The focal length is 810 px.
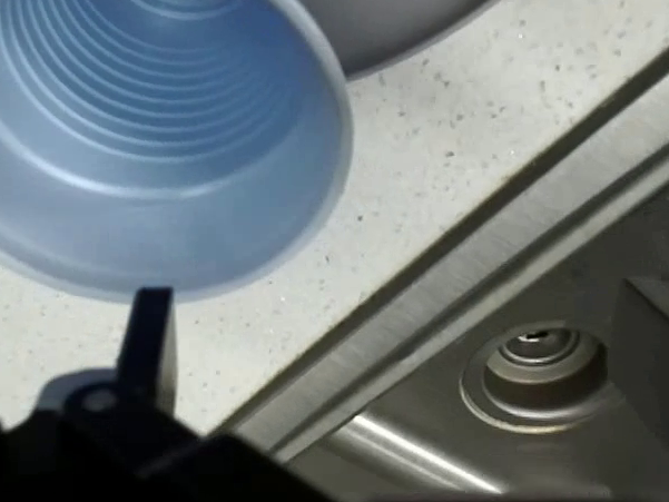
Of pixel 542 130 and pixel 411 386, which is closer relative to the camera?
pixel 542 130

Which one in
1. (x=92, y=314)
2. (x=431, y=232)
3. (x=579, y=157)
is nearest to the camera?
(x=579, y=157)

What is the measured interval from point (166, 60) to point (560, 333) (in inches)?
17.35

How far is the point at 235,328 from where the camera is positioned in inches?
14.43

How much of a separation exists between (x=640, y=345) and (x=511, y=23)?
0.15 meters

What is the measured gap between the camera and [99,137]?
20.9cm

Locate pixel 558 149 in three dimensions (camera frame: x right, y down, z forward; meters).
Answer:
(0.080, -0.037, 0.305)

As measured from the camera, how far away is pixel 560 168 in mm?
309

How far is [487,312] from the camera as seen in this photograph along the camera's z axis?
35.9 cm

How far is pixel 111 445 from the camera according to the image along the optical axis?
9.9 cm

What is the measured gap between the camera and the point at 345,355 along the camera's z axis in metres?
0.38

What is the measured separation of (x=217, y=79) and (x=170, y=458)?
0.498ft

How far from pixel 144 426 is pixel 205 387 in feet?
0.97

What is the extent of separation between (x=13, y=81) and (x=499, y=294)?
0.23 metres

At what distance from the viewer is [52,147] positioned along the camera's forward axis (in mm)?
199

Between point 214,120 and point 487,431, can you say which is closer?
point 214,120

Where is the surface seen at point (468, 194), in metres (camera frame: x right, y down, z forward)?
(0.050, -0.022, 0.317)

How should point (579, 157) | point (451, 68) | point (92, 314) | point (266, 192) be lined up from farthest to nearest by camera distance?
point (92, 314)
point (579, 157)
point (451, 68)
point (266, 192)

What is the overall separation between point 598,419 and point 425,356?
291 mm

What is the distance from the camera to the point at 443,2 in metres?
0.25

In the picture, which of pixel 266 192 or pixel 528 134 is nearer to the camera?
pixel 266 192

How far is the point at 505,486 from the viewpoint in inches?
25.77

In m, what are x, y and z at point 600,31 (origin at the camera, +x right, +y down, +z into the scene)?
(0.086, -0.072, 0.274)
